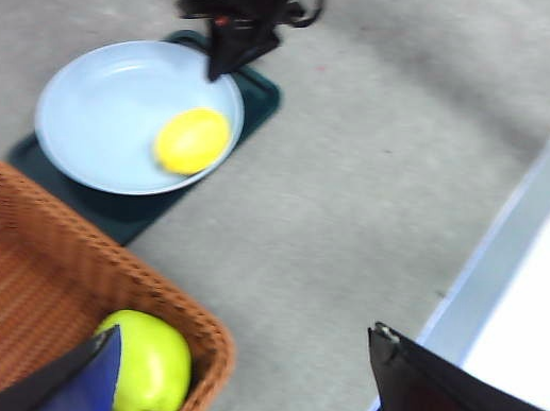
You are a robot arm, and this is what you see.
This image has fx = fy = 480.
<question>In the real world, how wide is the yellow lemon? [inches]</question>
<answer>Approximately 3.2 in.</answer>
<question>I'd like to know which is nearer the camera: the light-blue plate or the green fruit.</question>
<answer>The green fruit.</answer>
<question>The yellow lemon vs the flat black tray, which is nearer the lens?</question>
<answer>The yellow lemon.</answer>
